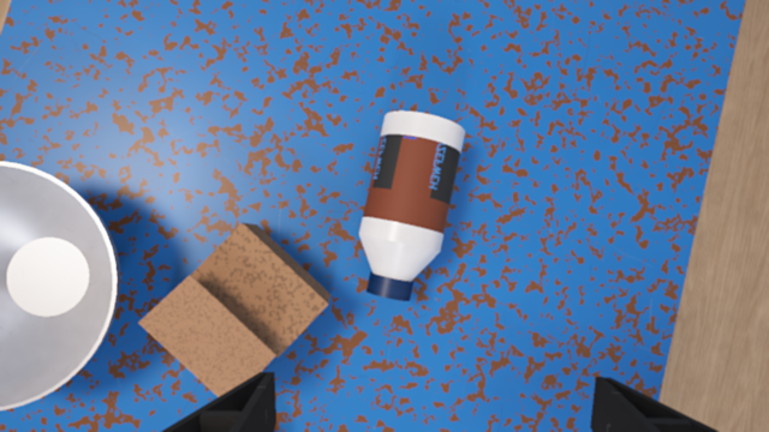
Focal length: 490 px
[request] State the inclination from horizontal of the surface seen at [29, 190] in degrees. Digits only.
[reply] 54
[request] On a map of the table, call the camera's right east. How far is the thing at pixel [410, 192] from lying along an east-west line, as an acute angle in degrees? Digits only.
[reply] 78
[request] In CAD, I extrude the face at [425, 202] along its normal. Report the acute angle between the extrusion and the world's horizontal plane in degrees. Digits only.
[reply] 73
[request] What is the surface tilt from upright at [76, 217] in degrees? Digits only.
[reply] 42
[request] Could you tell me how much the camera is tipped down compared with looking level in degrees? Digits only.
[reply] 85
